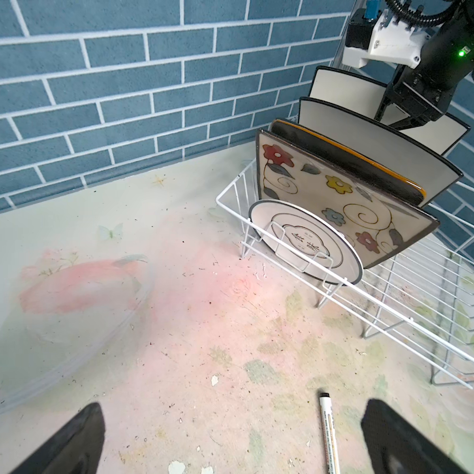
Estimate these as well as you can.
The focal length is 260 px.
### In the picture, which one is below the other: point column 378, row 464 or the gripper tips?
point column 378, row 464

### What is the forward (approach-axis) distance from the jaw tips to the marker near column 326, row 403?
0.171 metres

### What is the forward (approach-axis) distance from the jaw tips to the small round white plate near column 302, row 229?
0.284 metres

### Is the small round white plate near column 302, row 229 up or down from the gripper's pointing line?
down

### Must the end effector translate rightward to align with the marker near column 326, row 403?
yes

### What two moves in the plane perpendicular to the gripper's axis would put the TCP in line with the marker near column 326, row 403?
right 0.127 metres, then down 0.229 metres

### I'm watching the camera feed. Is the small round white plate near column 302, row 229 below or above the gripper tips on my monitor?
above

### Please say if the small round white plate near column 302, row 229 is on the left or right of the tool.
right

